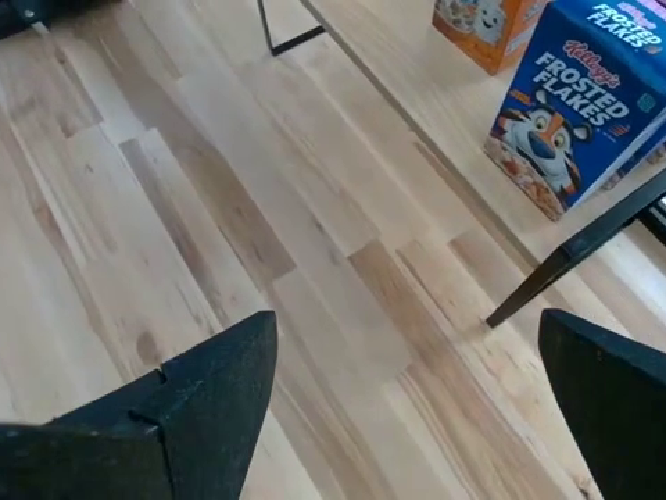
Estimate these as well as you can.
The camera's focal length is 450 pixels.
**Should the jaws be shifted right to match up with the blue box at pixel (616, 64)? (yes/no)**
yes

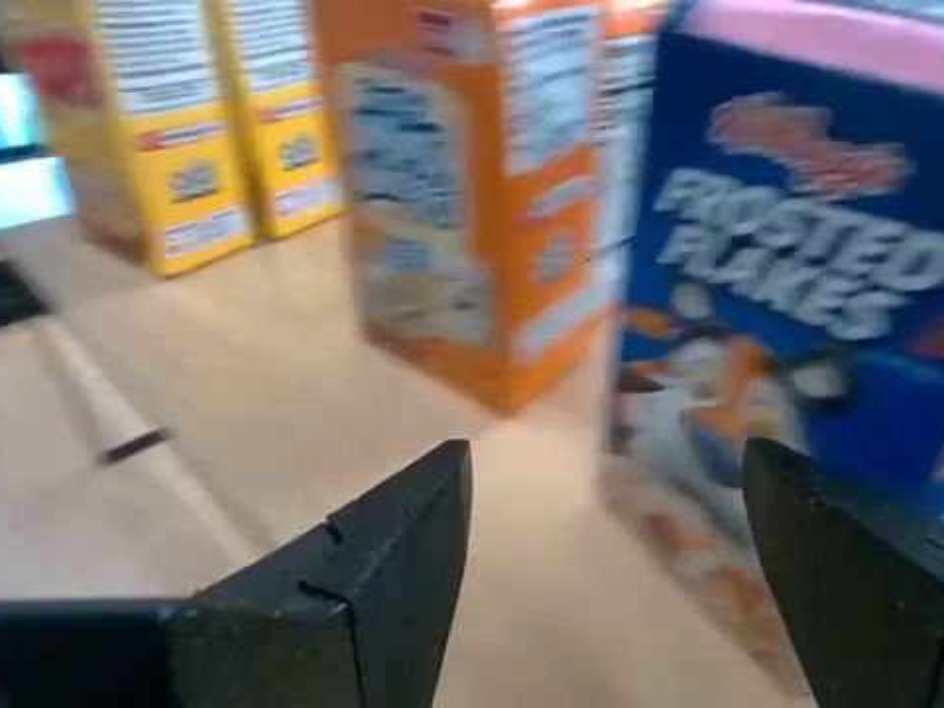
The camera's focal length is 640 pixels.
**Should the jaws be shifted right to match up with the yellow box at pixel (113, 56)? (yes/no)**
no

